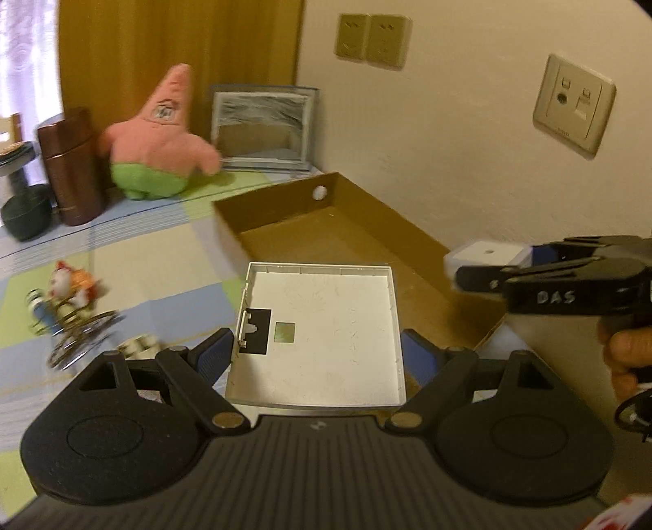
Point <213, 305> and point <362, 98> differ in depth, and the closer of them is point <213, 305>.
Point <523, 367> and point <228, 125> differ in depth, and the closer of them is point <523, 367>.
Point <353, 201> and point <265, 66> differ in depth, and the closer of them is point <353, 201>.
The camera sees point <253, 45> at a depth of 50.3 centimetres.
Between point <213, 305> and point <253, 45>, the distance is 51.8 centimetres.
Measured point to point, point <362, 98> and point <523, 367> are 49.9 centimetres apart.
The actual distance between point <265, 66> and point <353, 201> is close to 36.8 centimetres.
